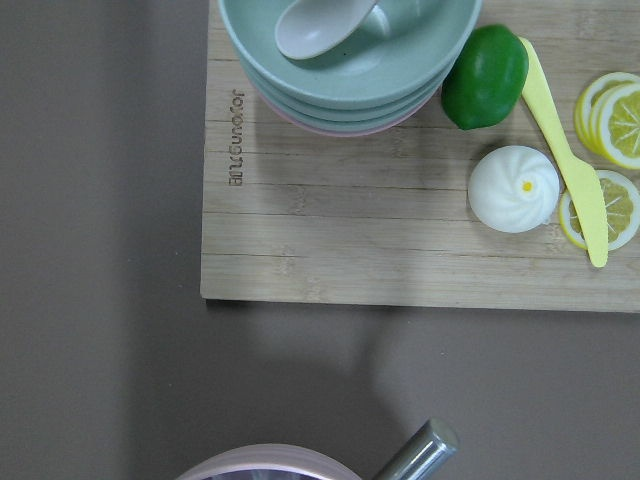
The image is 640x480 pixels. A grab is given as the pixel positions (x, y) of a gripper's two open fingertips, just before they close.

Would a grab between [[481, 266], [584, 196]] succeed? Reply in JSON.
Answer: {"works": false, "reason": "slips"}

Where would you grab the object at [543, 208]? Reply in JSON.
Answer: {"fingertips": [[494, 134], [517, 247]]}

